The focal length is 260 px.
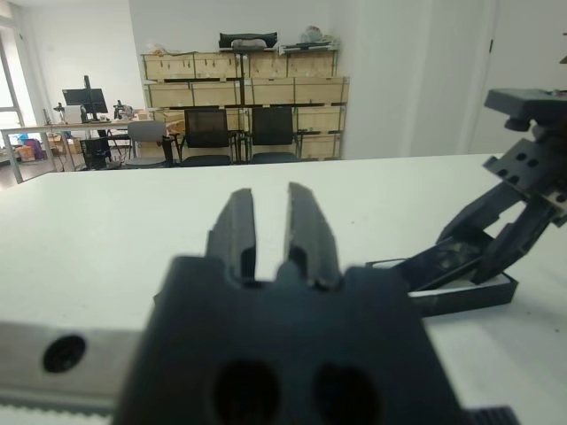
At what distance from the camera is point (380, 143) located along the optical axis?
2.793m

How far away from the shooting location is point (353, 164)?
68.7cm

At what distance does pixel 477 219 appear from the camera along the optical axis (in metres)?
0.229

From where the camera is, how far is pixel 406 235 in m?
0.321

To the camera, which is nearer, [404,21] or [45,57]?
[404,21]

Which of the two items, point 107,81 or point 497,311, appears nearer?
point 497,311

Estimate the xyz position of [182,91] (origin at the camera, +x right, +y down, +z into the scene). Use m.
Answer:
(-0.882, -1.270, 2.714)

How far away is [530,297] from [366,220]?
0.185m

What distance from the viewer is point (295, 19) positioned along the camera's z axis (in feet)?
9.051

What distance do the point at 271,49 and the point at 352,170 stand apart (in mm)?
2537

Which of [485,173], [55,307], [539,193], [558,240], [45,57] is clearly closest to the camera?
[539,193]

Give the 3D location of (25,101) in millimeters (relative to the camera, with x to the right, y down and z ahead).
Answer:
(-3653, -1694, 3842)

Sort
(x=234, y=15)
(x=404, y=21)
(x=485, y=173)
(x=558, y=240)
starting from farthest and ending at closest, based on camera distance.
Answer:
1. (x=234, y=15)
2. (x=404, y=21)
3. (x=485, y=173)
4. (x=558, y=240)

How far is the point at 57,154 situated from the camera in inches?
139.79

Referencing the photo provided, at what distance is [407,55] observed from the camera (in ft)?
7.936

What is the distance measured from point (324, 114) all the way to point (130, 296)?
2941 mm

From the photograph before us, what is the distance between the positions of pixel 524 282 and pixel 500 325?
0.079 meters

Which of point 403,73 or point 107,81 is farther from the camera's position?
point 107,81

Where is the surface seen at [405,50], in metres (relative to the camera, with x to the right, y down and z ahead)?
(1.274, -1.519, 2.407)

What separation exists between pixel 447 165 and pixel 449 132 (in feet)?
8.124

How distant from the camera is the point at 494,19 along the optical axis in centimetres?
204.3

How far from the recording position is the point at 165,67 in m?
2.630

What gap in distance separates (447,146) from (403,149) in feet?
1.340
